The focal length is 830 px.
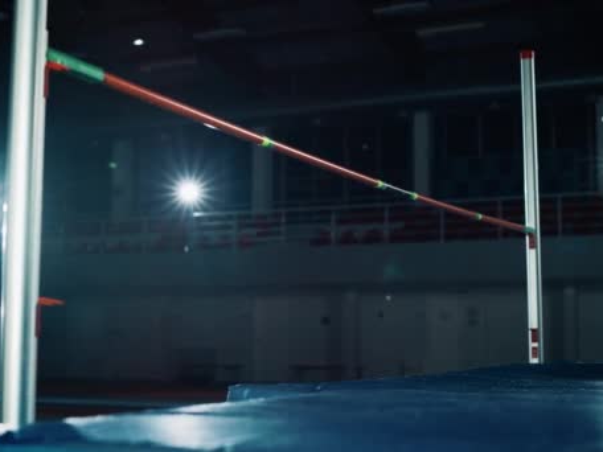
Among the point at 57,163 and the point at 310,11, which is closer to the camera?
the point at 310,11

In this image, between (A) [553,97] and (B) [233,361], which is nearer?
(A) [553,97]

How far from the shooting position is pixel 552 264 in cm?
1211

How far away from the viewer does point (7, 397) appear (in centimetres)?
150

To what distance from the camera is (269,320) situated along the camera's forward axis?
14.2 m

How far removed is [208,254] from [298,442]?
12531mm

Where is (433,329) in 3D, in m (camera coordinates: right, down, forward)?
(2.11, 1.67, 13.42)

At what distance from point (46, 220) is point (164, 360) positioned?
14.6 feet

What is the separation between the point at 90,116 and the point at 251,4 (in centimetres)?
453

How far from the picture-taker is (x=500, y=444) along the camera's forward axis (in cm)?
129

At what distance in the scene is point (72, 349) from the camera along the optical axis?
15.7 meters

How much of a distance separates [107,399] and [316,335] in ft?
14.8

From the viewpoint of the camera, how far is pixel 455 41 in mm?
12839

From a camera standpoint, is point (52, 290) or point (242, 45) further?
point (52, 290)

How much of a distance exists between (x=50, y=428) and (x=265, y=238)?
492 inches

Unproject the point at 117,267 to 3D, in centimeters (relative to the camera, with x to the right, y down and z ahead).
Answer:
(-318, 72, 1427)

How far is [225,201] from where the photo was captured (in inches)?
659

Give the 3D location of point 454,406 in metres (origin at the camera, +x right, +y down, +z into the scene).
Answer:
(0.34, 0.41, 1.89)

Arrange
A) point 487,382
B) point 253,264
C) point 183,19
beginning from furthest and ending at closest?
point 253,264, point 183,19, point 487,382

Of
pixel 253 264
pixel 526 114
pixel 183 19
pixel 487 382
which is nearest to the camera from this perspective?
pixel 487 382

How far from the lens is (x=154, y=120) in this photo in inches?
535

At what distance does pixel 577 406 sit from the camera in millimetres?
1922

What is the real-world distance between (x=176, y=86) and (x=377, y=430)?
13663 mm
